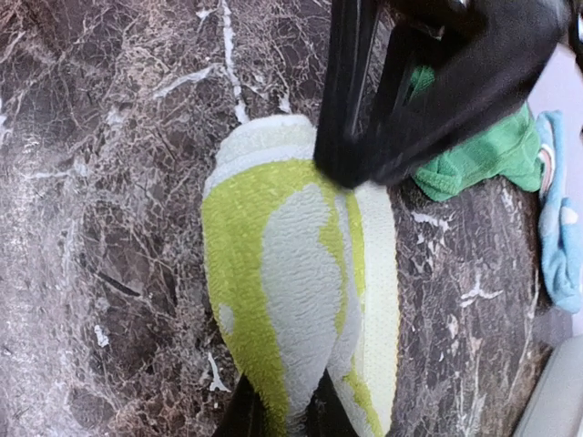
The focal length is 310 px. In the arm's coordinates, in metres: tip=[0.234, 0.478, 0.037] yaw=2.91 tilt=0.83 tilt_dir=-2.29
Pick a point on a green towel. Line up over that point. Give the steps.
Green towel: at (506, 149)
Where the gripper would land: (284, 377)
Gap right in the picture ≈ 0.193 m
Gap up in the picture ≈ 0.131 m
Picture right, in the arm's axes = (cos(yaw), sin(yaw)) = (cos(2.91), sin(2.91)) = (-0.973, 0.230)
Picture up, in the arm's axes = (-sin(yaw), cos(yaw)) = (-0.230, -0.973)
Move = gap right × picture right + gap up × picture up = 0.193 × (-0.973, 0.230) + 0.131 × (-0.230, -0.973) = (-0.218, -0.083) m
Target = tip + move = (0.234, 0.478) + (-0.218, -0.083) = (0.016, 0.395) m
Length of the move = √((-0.218)² + (-0.083)²) = 0.233 m
Lined up before the move (within 0.02 m)? 0.233 ≥ 0.02, so no
